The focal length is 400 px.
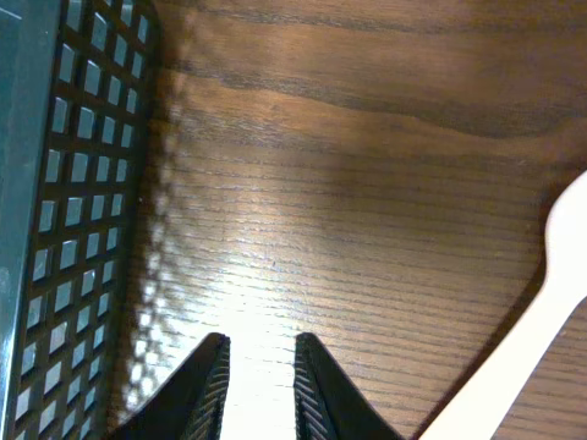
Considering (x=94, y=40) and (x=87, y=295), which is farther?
(x=87, y=295)

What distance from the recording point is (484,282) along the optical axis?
0.519 feet

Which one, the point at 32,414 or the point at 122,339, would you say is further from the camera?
the point at 122,339

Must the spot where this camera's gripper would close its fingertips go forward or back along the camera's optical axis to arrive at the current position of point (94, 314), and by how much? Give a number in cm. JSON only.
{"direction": "forward", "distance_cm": 3.9}

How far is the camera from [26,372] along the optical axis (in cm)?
9.6

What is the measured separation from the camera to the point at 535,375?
0.16 meters

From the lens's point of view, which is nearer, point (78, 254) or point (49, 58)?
point (49, 58)

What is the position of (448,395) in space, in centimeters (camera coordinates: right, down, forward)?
(6.1, 7.0, 16.2)

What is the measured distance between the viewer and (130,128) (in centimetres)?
13.6

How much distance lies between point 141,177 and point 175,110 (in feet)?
0.10

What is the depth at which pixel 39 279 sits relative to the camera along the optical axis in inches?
3.71

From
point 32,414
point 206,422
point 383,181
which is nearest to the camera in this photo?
point 206,422

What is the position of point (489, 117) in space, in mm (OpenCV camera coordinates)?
(73, -38, 153)

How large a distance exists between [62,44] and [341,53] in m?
0.10

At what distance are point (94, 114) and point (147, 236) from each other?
6.5 cm

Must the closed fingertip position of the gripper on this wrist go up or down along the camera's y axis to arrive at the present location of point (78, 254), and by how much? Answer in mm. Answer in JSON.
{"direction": "up", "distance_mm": 24}

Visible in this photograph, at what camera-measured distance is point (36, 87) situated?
3.14 inches

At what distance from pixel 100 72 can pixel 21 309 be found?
66 mm

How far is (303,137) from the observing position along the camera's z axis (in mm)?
156

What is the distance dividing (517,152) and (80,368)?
17.5 centimetres

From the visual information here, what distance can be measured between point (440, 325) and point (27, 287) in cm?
14.2

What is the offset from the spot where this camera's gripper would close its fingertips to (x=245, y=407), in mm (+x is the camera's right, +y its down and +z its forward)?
(-12, 45, 71)

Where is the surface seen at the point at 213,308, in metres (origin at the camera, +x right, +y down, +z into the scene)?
(-0.033, 0.037, 0.163)

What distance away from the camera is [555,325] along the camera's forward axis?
5.95 inches

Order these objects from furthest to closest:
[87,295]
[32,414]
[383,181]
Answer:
[383,181]
[87,295]
[32,414]

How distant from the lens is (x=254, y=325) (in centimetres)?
16.3

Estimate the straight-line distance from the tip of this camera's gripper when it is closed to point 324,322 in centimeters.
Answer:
7.0
